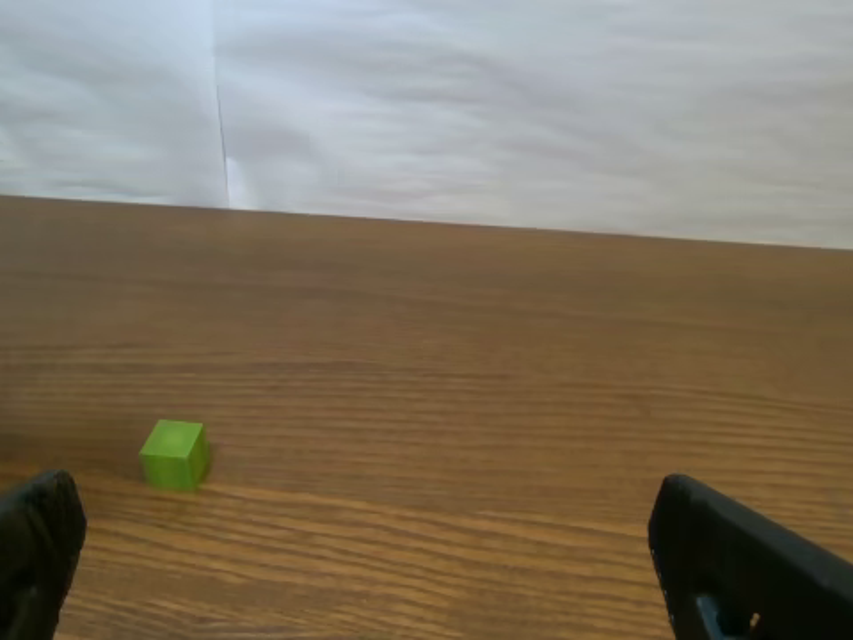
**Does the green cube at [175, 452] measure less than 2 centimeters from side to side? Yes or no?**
no

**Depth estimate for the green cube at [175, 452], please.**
30.8 centimeters

